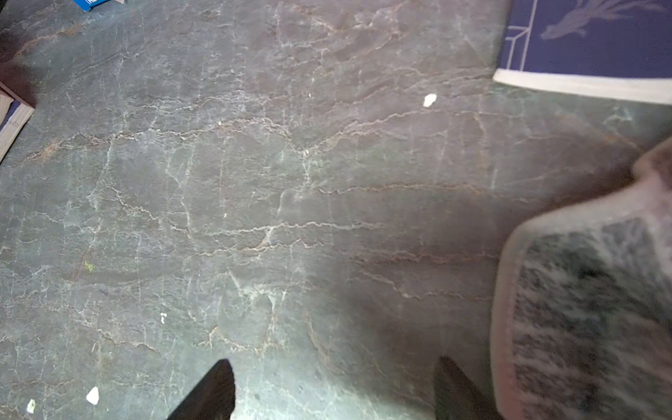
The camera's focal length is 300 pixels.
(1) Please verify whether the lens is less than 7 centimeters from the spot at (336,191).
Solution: no
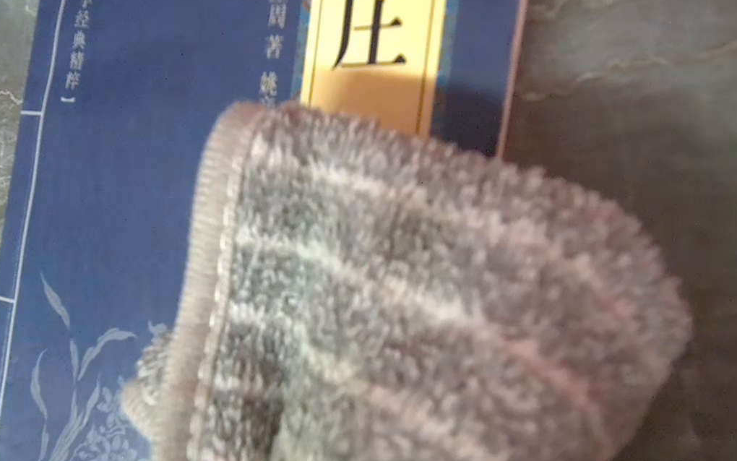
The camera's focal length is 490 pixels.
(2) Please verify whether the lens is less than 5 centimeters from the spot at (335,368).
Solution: no
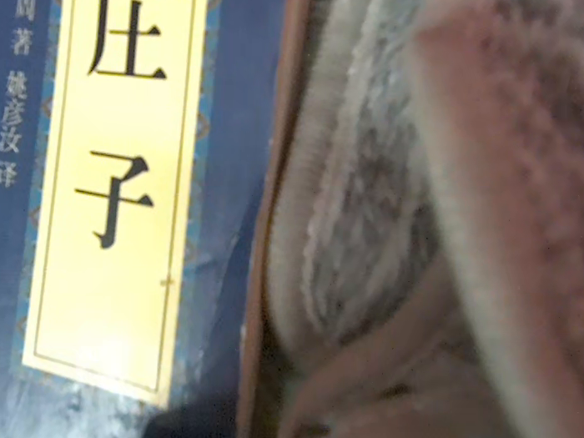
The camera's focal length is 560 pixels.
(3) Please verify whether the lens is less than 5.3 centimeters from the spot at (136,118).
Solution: no
